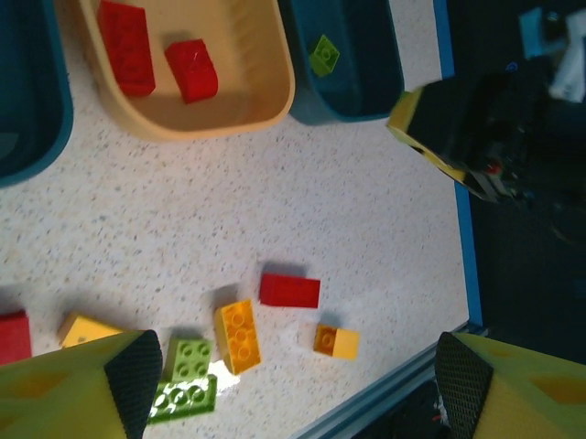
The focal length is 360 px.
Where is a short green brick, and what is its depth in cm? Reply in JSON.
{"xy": [188, 357], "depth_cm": 29.2}
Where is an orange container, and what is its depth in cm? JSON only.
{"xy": [243, 34], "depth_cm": 34.8}
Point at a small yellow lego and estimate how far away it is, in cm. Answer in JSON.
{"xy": [78, 329], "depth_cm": 23.7}
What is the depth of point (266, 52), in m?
0.334
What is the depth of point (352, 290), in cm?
45.4
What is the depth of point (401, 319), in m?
0.519
